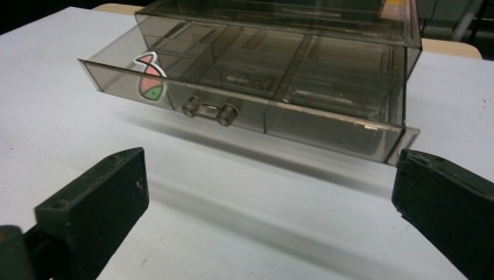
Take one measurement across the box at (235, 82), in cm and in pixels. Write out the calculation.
Actual size ≈ 22.5 cm
Edge pixels: (94, 82), (406, 82)
Size in pixels = 406 - 94 = 312 px
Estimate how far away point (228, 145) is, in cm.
25.1
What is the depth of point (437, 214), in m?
0.072
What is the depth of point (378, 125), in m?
0.125
